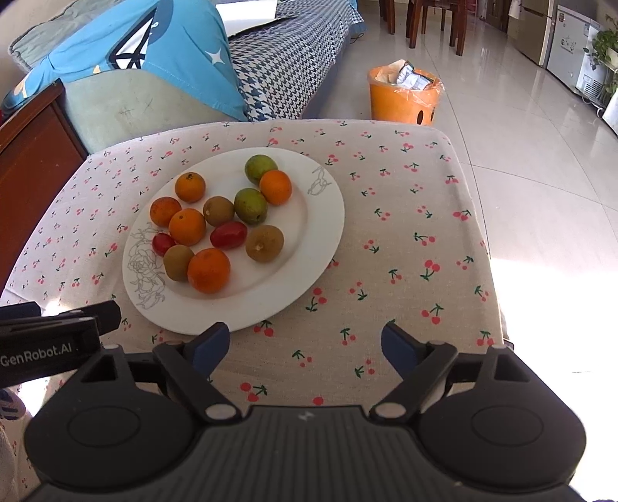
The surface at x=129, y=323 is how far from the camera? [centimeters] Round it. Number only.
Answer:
21
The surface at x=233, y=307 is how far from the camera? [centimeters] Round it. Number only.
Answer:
19
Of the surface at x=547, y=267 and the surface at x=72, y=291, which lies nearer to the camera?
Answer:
surface at x=72, y=291
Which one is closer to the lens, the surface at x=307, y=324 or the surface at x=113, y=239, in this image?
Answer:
surface at x=307, y=324
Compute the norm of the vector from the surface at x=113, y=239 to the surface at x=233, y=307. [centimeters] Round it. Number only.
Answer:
19
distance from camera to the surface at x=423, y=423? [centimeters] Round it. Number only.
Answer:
5
